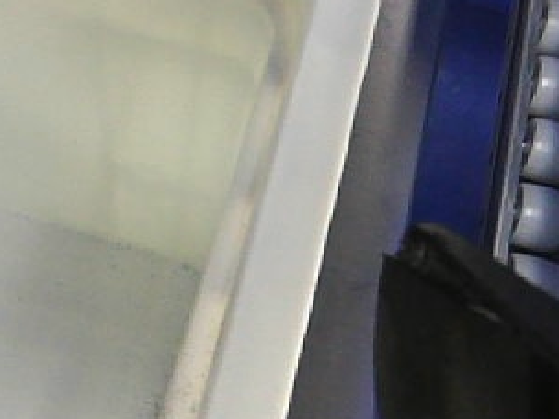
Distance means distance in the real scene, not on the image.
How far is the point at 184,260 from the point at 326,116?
0.21 metres

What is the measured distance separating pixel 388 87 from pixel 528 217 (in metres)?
0.09

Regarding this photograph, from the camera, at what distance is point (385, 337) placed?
13.4 centimetres

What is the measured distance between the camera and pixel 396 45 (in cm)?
42.2

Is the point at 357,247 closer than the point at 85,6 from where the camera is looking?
No

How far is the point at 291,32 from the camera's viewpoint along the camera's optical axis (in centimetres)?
20.7

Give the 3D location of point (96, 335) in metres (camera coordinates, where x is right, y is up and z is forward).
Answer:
(-0.074, -0.051, 0.363)

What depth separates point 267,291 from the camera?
0.538 ft

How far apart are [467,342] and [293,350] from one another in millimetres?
61

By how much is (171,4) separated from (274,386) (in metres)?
0.11

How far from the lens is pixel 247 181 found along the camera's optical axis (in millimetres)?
180

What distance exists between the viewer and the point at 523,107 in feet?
1.58

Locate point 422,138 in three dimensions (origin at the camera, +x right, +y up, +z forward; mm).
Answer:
(62, 31, 403)

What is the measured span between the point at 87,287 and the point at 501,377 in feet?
0.95

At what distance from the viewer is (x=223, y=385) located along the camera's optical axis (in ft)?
0.51

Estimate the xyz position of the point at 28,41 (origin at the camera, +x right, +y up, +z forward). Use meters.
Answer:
(-0.071, 0.048, 0.252)

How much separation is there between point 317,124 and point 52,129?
0.15 m

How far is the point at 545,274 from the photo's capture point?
421mm

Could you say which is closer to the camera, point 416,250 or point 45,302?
point 416,250

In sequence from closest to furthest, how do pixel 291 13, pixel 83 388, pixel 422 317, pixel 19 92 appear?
pixel 422 317 < pixel 291 13 < pixel 19 92 < pixel 83 388

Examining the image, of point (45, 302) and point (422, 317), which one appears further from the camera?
point (45, 302)

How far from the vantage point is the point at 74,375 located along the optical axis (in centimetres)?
35.6

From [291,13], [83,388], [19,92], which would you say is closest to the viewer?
[291,13]
